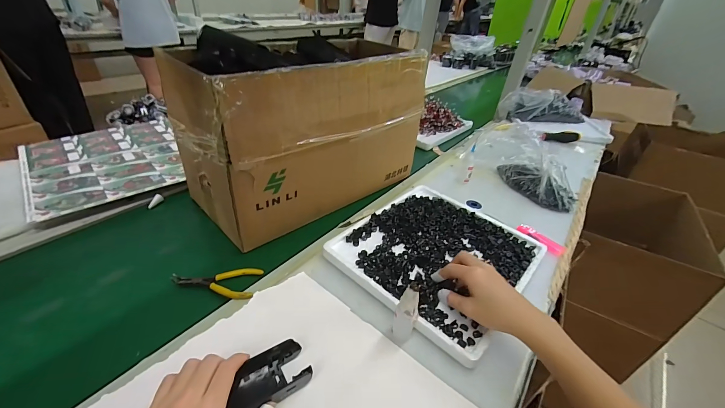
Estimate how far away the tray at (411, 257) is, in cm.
49.1
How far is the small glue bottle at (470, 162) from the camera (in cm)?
69.2
